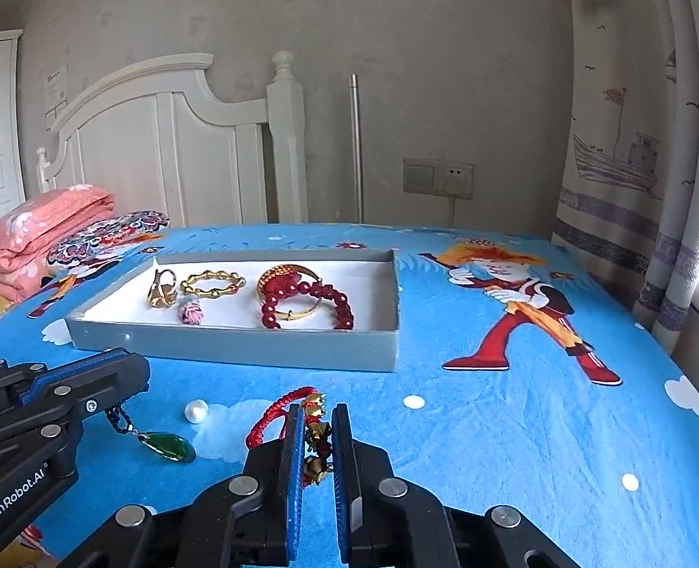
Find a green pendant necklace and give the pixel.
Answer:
(167, 447)

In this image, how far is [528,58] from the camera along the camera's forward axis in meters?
0.668

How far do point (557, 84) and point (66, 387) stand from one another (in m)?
0.980

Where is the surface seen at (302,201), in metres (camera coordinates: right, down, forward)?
(-0.122, -0.224, 0.953)

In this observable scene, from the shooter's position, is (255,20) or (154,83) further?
(154,83)

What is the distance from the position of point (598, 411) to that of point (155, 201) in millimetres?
1305

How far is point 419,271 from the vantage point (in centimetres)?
41.8

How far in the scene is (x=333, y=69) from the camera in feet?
2.737

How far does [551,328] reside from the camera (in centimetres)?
29.5

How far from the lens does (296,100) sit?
0.853m

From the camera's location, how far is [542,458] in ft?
0.531

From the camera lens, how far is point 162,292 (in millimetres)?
318

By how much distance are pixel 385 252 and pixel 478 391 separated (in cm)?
19.5

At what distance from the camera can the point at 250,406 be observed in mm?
209

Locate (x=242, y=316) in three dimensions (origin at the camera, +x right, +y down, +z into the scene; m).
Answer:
(-0.095, 0.028, 0.313)

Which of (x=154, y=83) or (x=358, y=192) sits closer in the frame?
(x=358, y=192)

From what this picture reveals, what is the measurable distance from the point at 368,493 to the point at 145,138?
131.6cm

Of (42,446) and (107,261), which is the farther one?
(107,261)
